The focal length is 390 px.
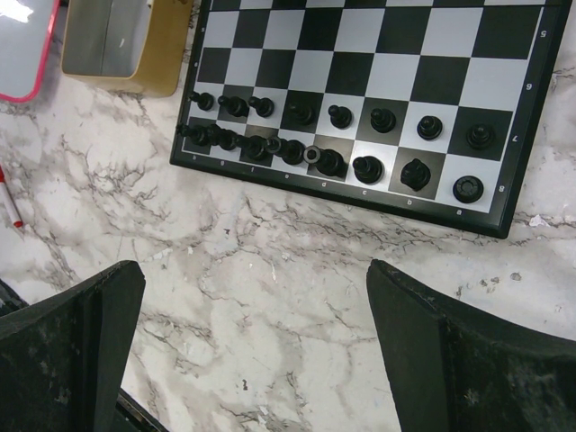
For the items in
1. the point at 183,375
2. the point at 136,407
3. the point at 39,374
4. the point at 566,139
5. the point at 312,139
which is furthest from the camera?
the point at 136,407

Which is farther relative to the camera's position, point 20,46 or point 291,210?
point 20,46

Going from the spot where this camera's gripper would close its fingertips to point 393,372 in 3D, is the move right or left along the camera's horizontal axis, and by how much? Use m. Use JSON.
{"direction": "right", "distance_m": 0.046}

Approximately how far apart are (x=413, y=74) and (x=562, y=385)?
0.26 m

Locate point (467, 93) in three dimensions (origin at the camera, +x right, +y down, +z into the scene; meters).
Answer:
(0.116, -0.080, 0.259)

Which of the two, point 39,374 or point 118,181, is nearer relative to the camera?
point 39,374

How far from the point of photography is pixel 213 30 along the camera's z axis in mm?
347

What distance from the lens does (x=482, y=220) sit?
0.25 meters

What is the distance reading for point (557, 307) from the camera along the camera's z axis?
0.820 feet

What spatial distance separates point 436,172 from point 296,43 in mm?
149

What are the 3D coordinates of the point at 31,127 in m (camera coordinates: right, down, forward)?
(-0.335, -0.116, 0.488)

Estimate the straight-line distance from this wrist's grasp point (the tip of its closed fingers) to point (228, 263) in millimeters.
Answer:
211

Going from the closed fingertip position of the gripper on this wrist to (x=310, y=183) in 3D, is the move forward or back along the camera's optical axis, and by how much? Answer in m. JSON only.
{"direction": "forward", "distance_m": 0.155}

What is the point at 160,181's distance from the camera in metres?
0.39

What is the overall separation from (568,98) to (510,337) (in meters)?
0.24

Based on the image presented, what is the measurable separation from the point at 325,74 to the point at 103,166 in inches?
10.78

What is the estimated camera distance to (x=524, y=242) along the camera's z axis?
0.26m

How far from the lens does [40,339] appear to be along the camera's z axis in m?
0.08

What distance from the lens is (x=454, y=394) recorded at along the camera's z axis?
0.268ft

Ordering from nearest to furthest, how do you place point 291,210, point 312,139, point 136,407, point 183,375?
point 312,139, point 291,210, point 183,375, point 136,407

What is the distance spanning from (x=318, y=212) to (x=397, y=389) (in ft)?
0.68

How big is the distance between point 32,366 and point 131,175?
35.8cm

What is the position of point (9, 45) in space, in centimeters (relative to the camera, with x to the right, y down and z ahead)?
(-32.0, -19.6, 42.8)

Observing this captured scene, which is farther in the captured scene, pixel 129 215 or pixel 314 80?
pixel 129 215

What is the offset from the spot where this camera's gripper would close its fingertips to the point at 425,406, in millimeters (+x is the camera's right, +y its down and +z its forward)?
(47, 27, -52)

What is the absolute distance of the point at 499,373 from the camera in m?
0.07

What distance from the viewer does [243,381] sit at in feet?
1.13
